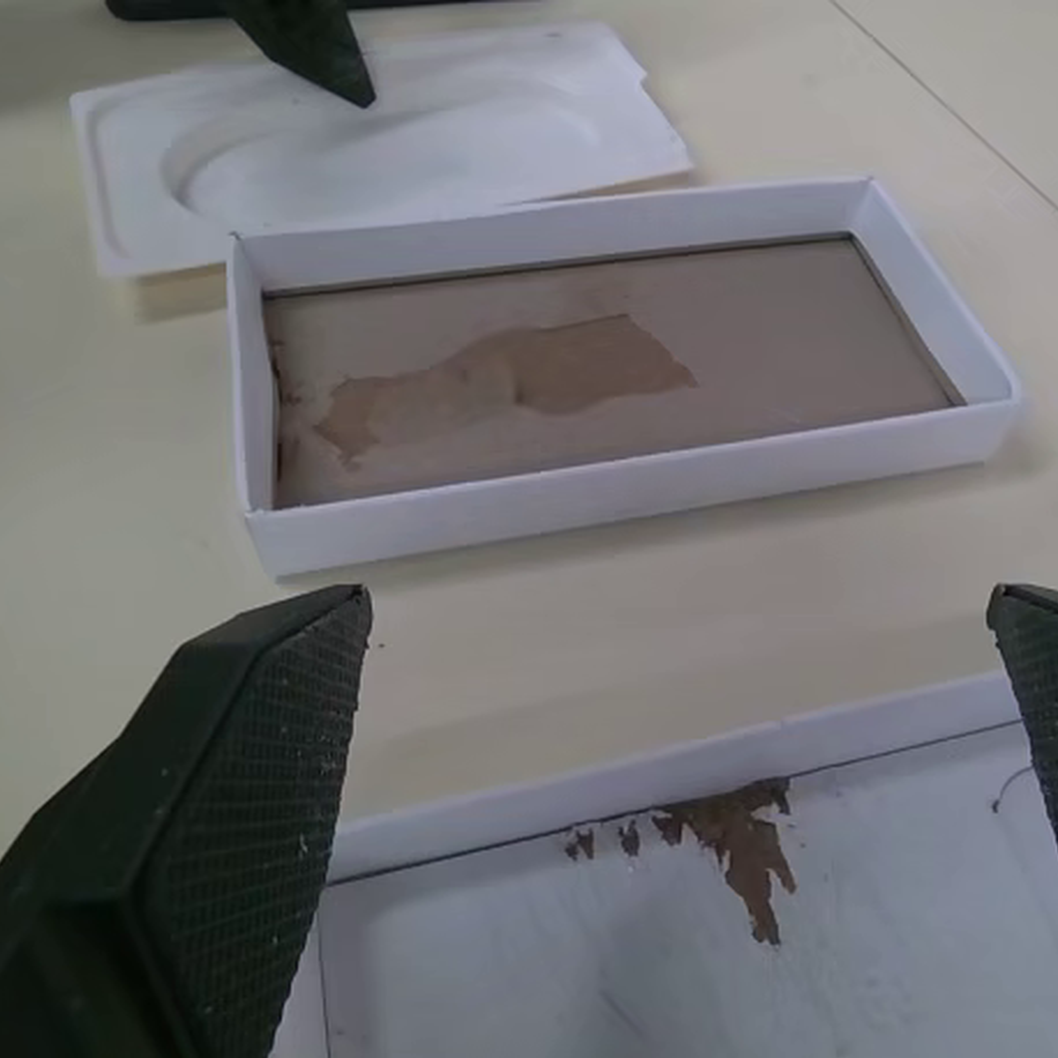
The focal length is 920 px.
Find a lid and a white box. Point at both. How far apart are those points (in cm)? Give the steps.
Lid: at (483, 121), depth: about 31.7 cm
White box: at (391, 525), depth: about 19.4 cm
Gap across the image: about 14.5 cm
Depth gap = 31.7 - 19.4 = 12.3 cm
Distance = sqrt(gap across the image^2 + depth gap^2) = sqrt(14.5^2 + 12.3^2) = 19.0 cm
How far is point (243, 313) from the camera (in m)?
0.226
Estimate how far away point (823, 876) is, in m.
0.165
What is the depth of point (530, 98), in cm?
32.6
